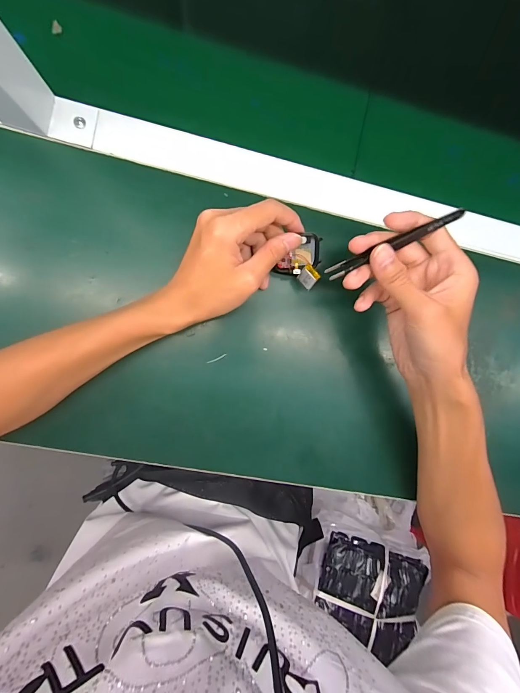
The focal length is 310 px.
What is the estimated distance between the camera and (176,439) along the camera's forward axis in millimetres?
333

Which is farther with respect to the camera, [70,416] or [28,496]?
[28,496]

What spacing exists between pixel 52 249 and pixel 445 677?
68.6 centimetres

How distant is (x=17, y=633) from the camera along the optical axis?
0.648 ft

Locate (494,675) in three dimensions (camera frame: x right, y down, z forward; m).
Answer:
(0.175, 0.245, 0.234)

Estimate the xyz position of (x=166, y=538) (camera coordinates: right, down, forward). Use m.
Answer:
(-0.097, 0.198, 0.324)

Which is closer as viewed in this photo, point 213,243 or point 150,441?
point 213,243

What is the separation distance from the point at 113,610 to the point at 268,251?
1.031 feet

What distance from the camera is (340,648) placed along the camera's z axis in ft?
0.831

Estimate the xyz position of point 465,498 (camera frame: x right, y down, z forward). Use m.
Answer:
(0.198, 0.146, 0.301)

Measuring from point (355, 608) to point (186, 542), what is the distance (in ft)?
1.867

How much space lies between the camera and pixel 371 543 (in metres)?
0.739

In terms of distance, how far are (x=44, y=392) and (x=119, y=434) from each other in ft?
0.261

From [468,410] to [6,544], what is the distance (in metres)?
1.330

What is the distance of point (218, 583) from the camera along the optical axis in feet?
0.925

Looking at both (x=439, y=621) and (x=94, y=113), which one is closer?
(x=439, y=621)

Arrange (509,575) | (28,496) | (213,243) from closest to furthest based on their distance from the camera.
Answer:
1. (213,243)
2. (509,575)
3. (28,496)

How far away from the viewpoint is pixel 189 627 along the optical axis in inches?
8.64

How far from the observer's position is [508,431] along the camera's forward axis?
39.5 centimetres

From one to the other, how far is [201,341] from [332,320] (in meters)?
0.145

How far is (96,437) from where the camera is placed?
0.313m

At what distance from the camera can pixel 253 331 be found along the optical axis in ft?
1.103

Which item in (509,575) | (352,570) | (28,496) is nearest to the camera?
(352,570)
